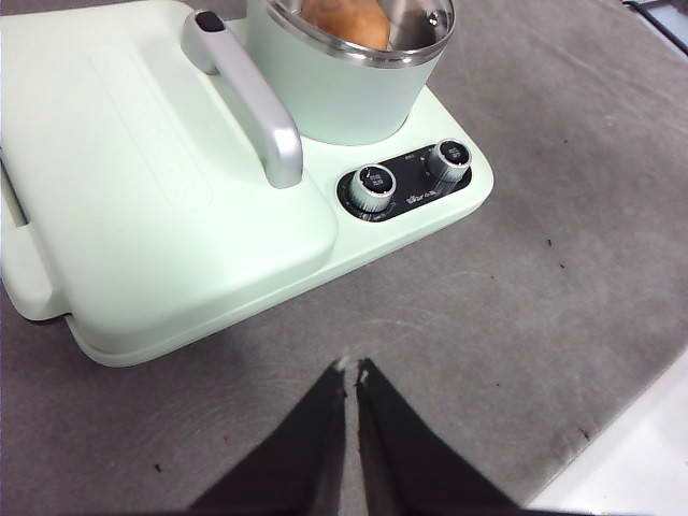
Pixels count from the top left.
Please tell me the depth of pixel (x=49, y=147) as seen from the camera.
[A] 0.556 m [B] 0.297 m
B
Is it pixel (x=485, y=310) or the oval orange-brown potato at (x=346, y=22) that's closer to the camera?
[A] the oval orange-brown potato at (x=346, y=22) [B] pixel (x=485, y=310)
A
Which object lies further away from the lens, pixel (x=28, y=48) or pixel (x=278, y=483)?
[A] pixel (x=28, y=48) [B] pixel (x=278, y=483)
A
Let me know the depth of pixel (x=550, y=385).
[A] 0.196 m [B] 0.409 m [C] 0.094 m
B
